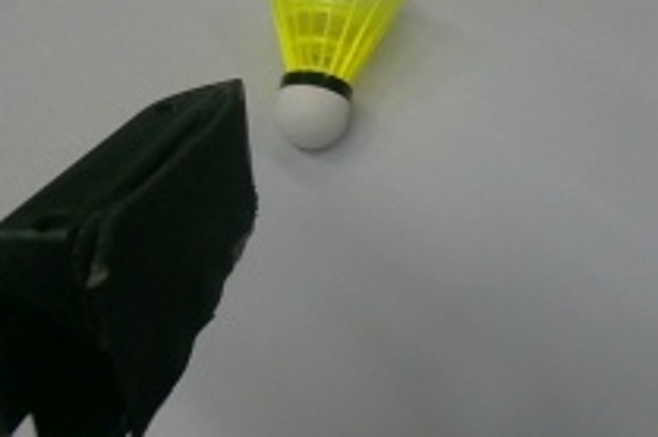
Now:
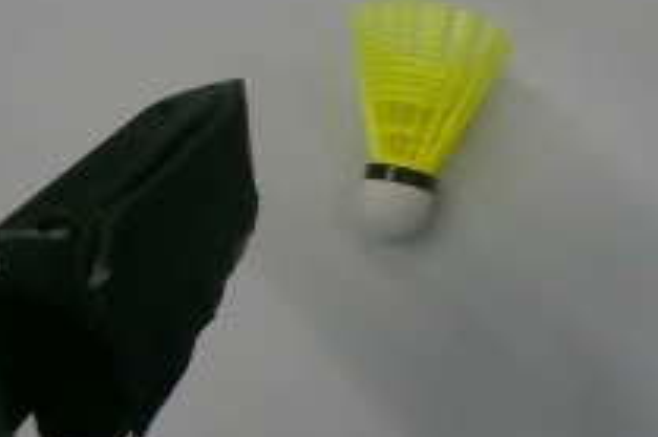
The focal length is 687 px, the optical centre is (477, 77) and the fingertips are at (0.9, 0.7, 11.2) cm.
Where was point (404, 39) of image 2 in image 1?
out of view
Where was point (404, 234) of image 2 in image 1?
[323, 137]
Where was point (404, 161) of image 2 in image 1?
[318, 68]
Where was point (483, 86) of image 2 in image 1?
[391, 2]
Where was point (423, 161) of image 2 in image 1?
[337, 67]
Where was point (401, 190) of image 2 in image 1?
[316, 93]
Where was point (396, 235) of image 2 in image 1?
[315, 139]
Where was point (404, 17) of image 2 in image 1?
out of view
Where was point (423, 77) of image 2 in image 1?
out of view
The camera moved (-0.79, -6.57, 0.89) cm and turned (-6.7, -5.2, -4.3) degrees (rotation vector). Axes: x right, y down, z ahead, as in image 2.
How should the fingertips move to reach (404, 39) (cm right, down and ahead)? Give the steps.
Same point in image 1: out of view, so can't triangulate
Estimated depth ≈ 24.4 cm
Right of the camera = (x - centre x) * depth / focal length = (404 - 477) * 24.4 / 687 = -2.6 cm
Down from the camera = (y - centre y) * depth / focal length = (39 - 77) * 24.4 / 687 = -1.3 cm
From the fingertips = (right, down, depth) - fingertips = (-2.6, -1.3, 24.4) - (0.9, 0.7, 11.2) = (-3.5, -2.0, 13.2) cm
Between the fingers? no
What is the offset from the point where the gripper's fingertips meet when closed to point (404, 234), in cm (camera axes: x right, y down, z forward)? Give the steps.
Same point in image 1: (323, 137)
Lens distortion: small
Without the rotation = (323, 137) rotated by (6.7, 5.2, 4.3) degrees = (387, 47)
Shift in y = 47 - 234 = -187 px
Pixels from centre = 47 - 77 = -30 px
Depth = (focal length * move down - pixels from centre * move ahead) / shift = (687 * (-6.57) - (-30) * 0.89) / (-187) = (-4513.59 - (-26.7)) / (-187) = -4486.89 / (-187) = 24.0 cm
Right of the camera = (x - centre x) * depth / focal length = (404 - 477) * 24.0 / 687 = -2.6 cm
Down from the camera = (y - centre y) * depth / focal length = (234 - 77) * 24.0 / 687 = 5.5 cm
From the fingertips = (right, down, depth) - fingertips = (-2.6, 5.5, 24.0) - (0.9, 0.7, 11.2) = (-3.5, 4.8, 12.8) cm
Between the fingers? no
